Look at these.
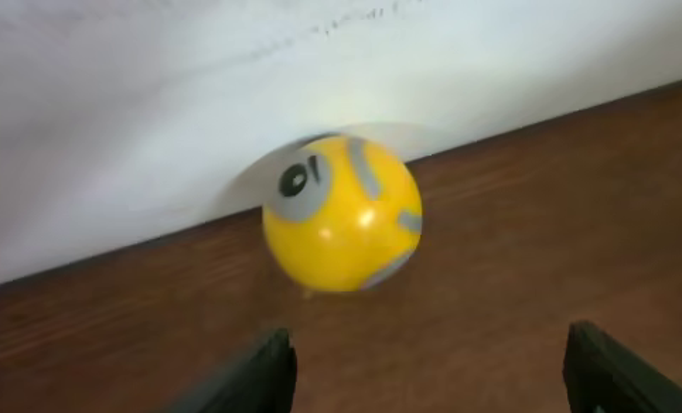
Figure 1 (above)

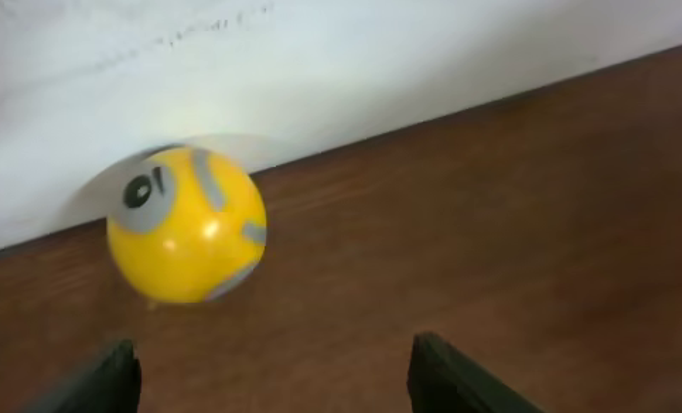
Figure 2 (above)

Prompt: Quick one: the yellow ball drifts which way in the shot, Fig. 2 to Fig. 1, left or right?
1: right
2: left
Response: 1: right

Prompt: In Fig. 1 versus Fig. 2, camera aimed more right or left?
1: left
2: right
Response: 1: left

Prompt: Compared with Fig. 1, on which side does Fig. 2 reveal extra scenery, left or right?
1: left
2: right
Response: 2: right

